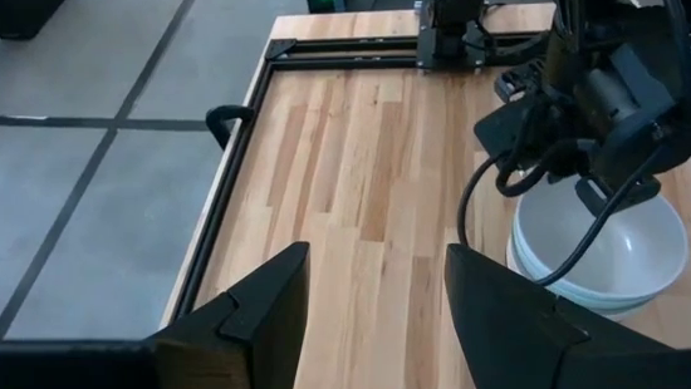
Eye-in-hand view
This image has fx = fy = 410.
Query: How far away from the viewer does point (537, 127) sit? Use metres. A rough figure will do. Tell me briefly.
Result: Looking through the camera, point (537, 127) is about 0.35 metres away.
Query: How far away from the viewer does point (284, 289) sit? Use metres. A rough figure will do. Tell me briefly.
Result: Looking through the camera, point (284, 289) is about 0.08 metres away.
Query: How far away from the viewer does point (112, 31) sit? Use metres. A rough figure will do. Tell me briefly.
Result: Looking through the camera, point (112, 31) is about 2.70 metres away.
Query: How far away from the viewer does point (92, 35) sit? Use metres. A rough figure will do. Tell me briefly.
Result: Looking through the camera, point (92, 35) is about 2.72 metres away.
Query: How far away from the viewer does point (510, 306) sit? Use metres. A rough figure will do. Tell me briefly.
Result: Looking through the camera, point (510, 306) is about 0.07 metres away.
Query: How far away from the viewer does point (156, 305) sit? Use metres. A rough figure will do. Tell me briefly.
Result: Looking through the camera, point (156, 305) is about 1.57 metres away.
